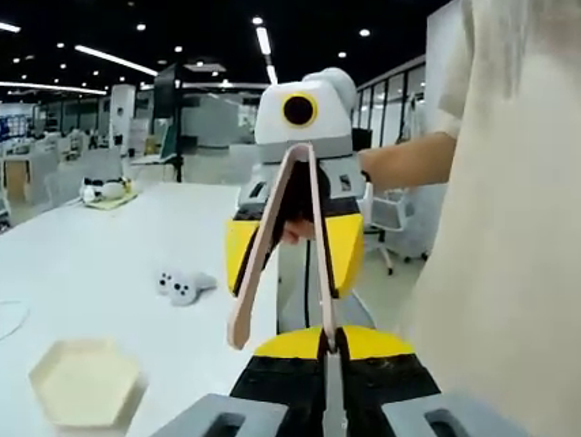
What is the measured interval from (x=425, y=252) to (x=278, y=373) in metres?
2.791

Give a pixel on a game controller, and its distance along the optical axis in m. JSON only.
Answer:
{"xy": [184, 286], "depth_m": 0.625}

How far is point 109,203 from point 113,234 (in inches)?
16.48

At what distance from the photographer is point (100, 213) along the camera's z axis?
112.6 centimetres

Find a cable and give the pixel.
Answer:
(10,331)

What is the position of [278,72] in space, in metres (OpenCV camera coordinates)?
(-0.297, -2.787, 5.066)

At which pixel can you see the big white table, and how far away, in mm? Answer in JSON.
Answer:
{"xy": [89, 252], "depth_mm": 775}

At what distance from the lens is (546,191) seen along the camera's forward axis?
0.412 feet

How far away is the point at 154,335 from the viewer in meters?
0.502

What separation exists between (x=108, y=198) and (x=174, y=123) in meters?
0.795

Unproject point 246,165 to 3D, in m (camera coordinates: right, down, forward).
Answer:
(-0.744, -0.880, 4.772)

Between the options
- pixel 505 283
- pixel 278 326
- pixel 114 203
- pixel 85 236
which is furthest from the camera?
pixel 114 203

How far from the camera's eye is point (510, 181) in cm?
16.0

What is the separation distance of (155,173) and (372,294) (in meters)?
1.880

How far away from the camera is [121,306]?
1.853ft

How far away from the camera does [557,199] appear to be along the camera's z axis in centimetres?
11.7

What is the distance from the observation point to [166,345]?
48.3cm

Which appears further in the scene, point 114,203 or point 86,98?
point 86,98

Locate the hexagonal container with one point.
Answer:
(86, 381)

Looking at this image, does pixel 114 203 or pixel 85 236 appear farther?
pixel 114 203

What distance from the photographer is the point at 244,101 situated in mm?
5057
